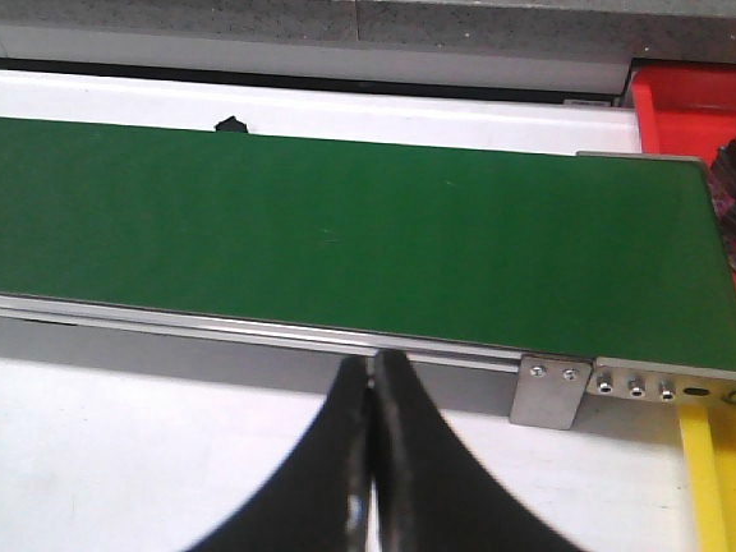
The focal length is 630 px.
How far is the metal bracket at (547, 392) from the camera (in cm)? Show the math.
Physical size ≈ 3.3 cm
Opposite edges: (516, 386), (580, 399)
Size in the image = sqrt((580 - 516)^2 + (399 - 386)^2) = 65 px
Depth = focal length * physical size / size in the image = 630 * 3.3 / 65 = 32.0 cm
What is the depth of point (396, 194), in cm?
38.5
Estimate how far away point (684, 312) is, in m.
0.32
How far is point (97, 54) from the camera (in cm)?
60.6
